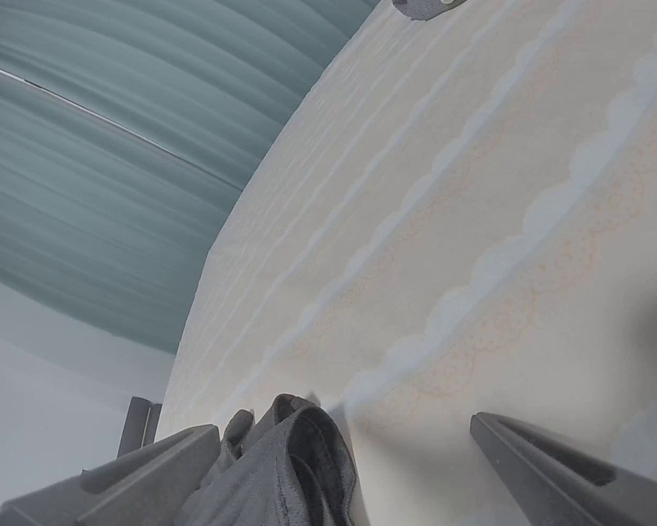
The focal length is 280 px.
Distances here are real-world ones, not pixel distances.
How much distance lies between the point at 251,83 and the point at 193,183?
62.7cm

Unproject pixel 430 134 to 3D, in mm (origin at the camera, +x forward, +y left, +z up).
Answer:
(170, -67, 87)

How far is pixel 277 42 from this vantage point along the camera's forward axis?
1.167m

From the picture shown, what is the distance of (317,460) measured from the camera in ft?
0.366

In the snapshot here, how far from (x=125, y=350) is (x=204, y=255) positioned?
1.175m

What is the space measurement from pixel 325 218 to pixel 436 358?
178mm

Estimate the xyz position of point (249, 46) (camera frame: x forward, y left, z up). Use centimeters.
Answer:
(115.2, 39.1, 106.8)

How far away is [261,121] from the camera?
136.9cm

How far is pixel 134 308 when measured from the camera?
1.816 metres

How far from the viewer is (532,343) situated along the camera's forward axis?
0.231 ft

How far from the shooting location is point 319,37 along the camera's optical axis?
3.880ft

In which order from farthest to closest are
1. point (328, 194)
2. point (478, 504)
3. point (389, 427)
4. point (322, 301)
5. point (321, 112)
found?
1. point (321, 112)
2. point (328, 194)
3. point (322, 301)
4. point (389, 427)
5. point (478, 504)

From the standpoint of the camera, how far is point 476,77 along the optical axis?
153 mm

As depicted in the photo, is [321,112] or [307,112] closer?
[321,112]

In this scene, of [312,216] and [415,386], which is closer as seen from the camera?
[415,386]

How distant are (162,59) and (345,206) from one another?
154.7cm

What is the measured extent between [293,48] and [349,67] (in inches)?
36.72

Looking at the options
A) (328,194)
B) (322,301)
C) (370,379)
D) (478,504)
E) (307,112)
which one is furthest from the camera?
(307,112)

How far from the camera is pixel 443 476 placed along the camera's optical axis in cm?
7.1

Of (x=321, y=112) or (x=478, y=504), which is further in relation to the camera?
(x=321, y=112)

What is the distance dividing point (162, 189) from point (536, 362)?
5.826 feet

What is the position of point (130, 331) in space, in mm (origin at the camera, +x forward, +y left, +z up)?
(1919, 1615, -520)

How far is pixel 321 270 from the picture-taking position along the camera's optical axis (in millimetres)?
210
